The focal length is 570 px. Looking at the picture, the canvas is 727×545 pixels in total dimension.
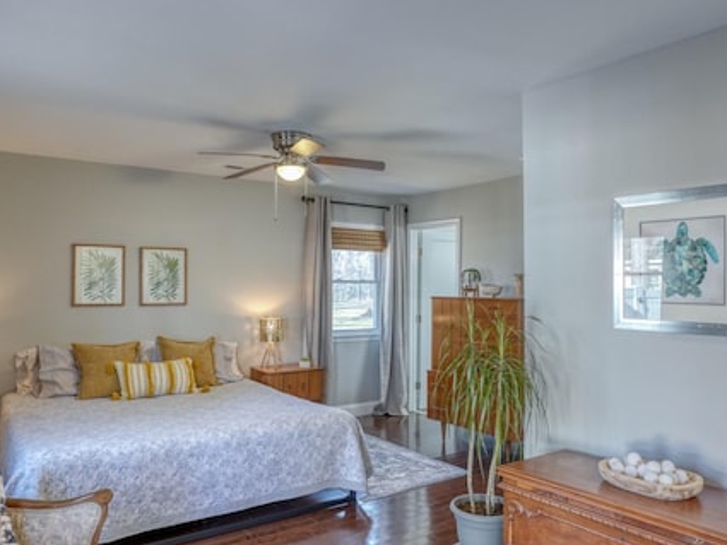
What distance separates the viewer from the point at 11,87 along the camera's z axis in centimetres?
308

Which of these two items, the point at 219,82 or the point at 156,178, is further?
the point at 156,178

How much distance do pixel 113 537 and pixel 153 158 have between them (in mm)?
2978

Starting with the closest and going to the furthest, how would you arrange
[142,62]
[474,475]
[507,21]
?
1. [507,21]
2. [142,62]
3. [474,475]

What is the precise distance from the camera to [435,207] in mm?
6399

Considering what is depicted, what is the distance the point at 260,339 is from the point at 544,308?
339cm

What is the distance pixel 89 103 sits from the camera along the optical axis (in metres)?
3.33

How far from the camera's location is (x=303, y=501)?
12.6 feet

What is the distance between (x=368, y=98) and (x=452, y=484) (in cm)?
280

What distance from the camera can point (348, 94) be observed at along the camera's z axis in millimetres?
3188

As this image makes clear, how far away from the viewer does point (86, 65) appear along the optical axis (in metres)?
2.77

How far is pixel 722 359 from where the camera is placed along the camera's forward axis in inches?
90.2

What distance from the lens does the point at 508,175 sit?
547cm

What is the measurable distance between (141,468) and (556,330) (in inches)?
92.5

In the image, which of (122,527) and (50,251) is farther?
(50,251)

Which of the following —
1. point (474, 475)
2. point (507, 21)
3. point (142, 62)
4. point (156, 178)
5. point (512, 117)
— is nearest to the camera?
point (507, 21)

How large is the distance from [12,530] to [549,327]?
2505 millimetres

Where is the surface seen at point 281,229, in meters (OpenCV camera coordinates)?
(-0.86, -0.45, 6.00)

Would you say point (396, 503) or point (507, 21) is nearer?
point (507, 21)

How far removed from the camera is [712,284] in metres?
2.33

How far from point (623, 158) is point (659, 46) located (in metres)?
0.49

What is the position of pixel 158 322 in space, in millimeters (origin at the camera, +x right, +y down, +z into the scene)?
(-1879, 457, 5226)

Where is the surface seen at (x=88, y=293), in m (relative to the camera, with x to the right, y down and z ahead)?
(-2.36, 0.18, 4.91)
